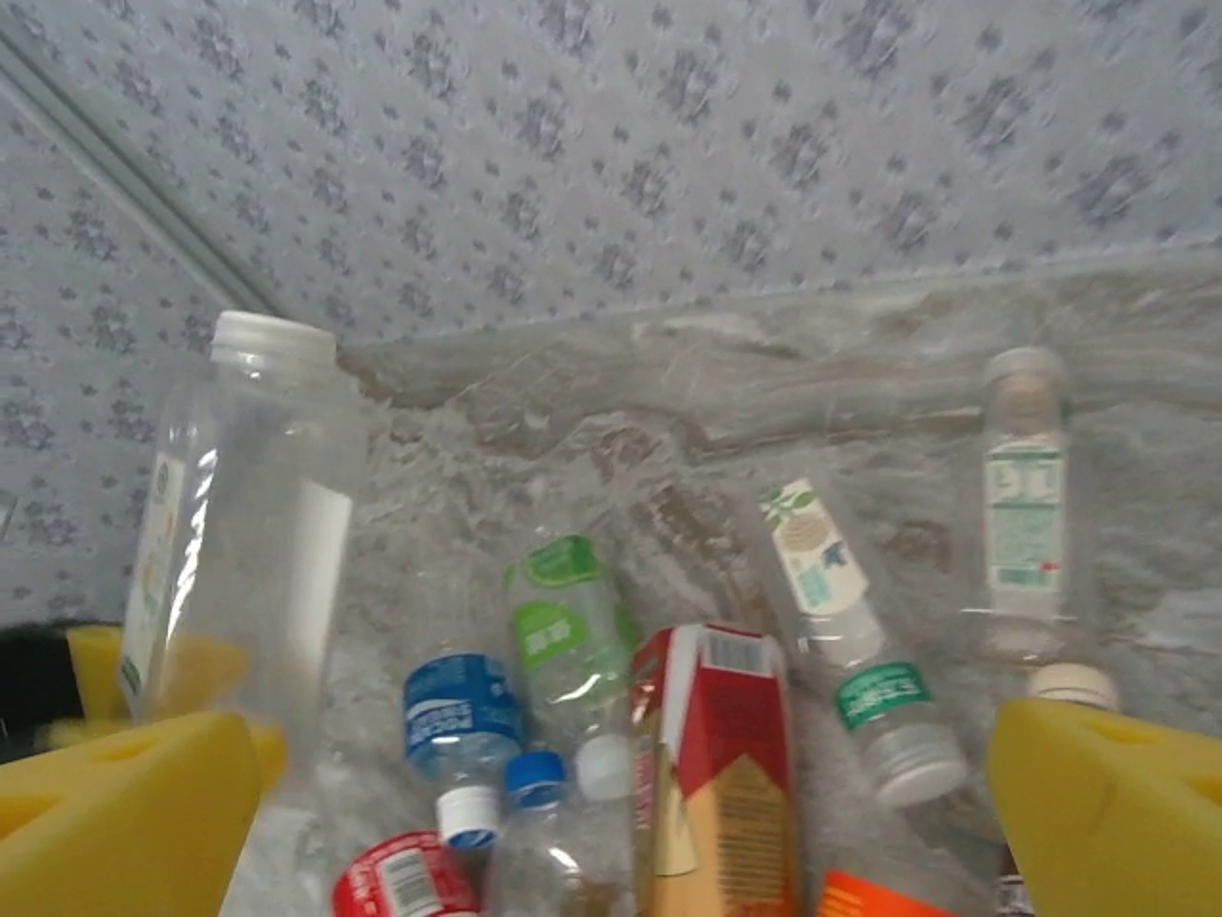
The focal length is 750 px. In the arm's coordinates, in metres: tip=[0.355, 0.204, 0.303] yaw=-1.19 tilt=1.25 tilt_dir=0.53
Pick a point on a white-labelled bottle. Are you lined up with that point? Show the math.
White-labelled bottle: at (1024, 535)
Spot straight below the gripper: below the image
Error right in the image ≈ 0.092 m
Error up in the image ≈ 0.156 m
Image right, in the arm's axes = (cos(yaw), sin(yaw)) = (cos(-1.19), sin(-1.19)) = (0.372, -0.928)
Image up, in the arm's axes = (-sin(yaw), cos(yaw)) = (0.928, 0.372)
Move = error right · image right + error up · image up = 0.092 · (0.372, -0.928) + 0.156 · (0.928, 0.372) = (0.179, -0.027) m
New position = tip + move = (0.355, 0.204) + (0.179, -0.027) = (0.534, 0.177) m
Length of the move = √(0.179² + (-0.027)²) = 0.181 m
Lined up (within 0.02 m)? 0.181 ≥ 0.02, so no
